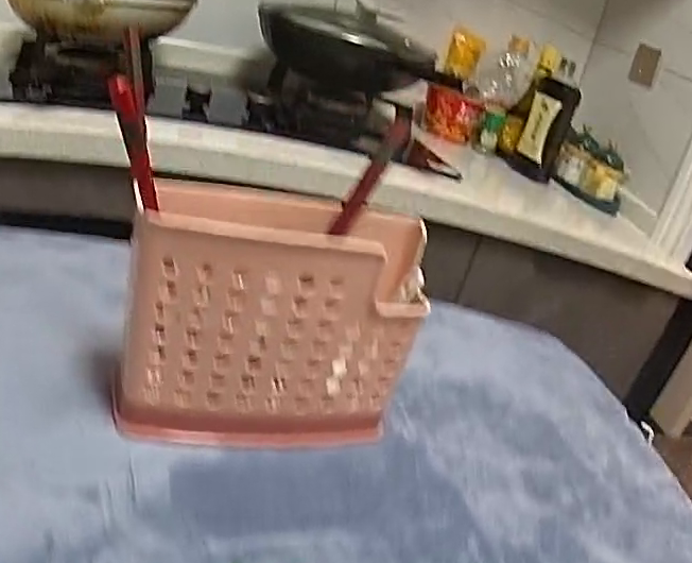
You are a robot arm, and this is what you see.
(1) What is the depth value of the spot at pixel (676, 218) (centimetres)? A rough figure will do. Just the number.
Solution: 123
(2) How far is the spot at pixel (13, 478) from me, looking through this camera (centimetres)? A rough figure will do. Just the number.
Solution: 31
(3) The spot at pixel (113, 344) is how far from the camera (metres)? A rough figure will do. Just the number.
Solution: 0.45
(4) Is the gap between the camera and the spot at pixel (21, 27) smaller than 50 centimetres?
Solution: no
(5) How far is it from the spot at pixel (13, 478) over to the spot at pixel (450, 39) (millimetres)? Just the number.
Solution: 1376
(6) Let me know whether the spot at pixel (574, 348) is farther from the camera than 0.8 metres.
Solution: yes
